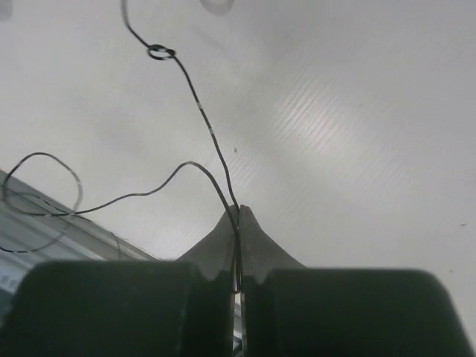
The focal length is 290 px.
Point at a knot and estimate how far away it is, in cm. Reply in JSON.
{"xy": [159, 52], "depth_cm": 25.5}
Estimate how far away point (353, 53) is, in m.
0.244
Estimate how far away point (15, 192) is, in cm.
31.9
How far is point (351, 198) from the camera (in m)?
0.292
